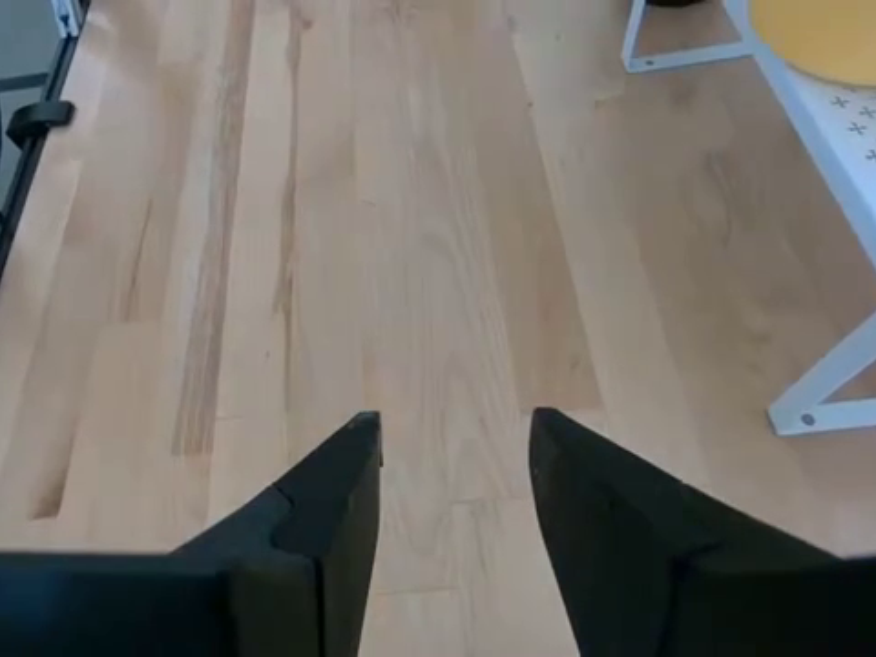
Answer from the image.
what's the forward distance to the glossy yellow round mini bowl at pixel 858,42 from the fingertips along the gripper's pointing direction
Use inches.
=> 6.2in
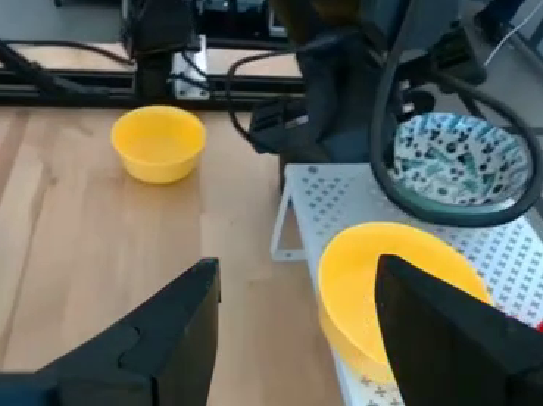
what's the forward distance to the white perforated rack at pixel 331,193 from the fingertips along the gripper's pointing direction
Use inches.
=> 12.6in
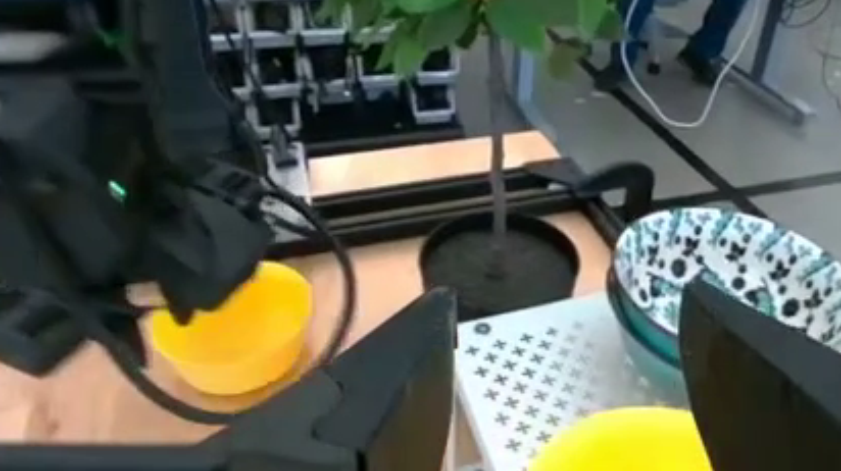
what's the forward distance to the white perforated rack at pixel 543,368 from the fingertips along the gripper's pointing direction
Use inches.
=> 8.1in
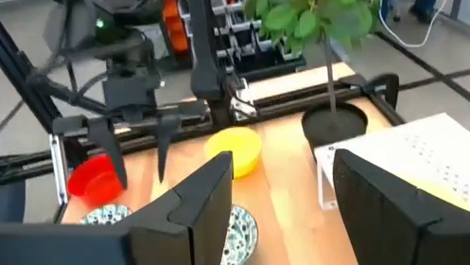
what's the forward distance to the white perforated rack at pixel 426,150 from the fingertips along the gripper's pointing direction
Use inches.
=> 11.3in
